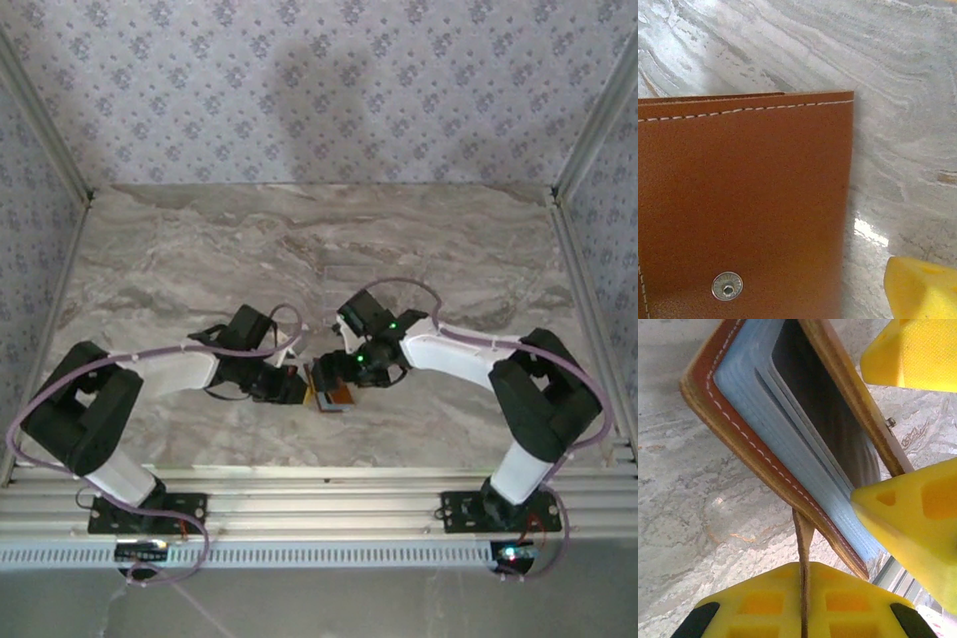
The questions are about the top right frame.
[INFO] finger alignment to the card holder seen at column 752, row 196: 0.5 centimeters left, 3.1 centimeters up
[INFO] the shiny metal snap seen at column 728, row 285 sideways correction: 1.3 centimeters left
